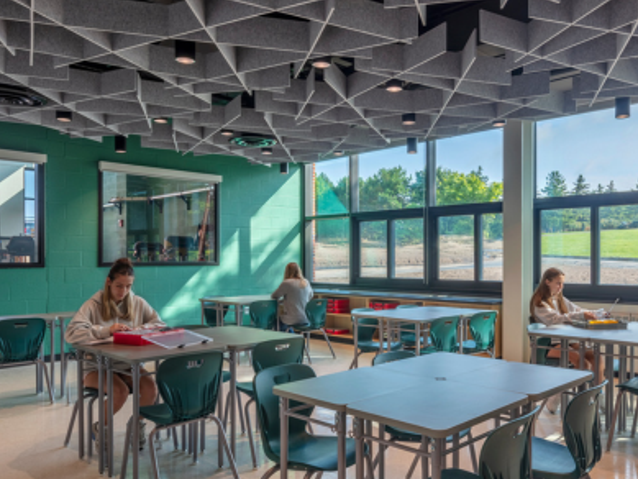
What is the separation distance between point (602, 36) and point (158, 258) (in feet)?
22.9

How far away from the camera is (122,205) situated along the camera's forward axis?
8.47 metres

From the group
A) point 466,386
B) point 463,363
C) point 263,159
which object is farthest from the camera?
point 263,159

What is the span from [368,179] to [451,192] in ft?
5.86

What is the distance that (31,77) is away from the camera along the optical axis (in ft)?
16.3

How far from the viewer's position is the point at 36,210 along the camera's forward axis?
7.73 m

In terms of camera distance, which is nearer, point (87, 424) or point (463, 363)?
point (463, 363)

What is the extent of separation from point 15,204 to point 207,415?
5391 mm

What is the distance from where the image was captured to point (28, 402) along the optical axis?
18.8 feet

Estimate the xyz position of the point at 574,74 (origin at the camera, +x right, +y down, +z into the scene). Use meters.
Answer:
(2.63, -1.69, 5.31)

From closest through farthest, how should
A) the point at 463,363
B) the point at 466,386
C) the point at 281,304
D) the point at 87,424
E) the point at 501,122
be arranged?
the point at 466,386, the point at 463,363, the point at 87,424, the point at 501,122, the point at 281,304

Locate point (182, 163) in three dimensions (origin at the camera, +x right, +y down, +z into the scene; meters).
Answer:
(-2.16, -1.24, 9.12)

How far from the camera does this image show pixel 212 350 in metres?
3.74

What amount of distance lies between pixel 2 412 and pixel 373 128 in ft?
15.7

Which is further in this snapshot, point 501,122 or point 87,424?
point 501,122

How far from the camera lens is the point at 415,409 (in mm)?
2307

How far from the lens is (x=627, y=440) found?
4.05m

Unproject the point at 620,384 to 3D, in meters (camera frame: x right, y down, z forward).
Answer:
(2.31, 1.11, 3.93)

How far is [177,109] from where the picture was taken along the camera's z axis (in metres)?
5.93

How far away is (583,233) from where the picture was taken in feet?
21.7

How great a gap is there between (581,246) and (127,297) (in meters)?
5.32

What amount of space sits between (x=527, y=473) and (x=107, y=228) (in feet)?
24.0
